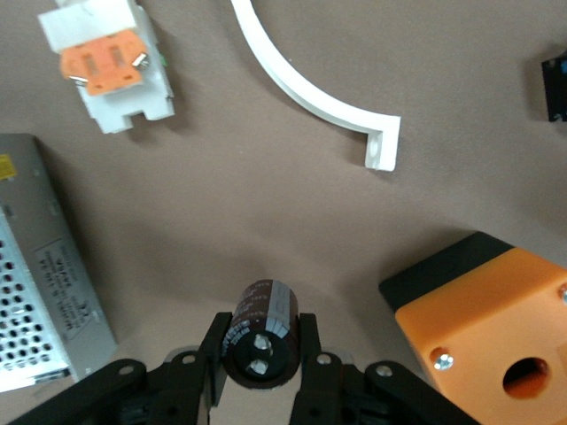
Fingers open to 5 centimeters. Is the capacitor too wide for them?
no
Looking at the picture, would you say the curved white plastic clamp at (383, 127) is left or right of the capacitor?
right
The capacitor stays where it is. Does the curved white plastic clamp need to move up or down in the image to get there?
down
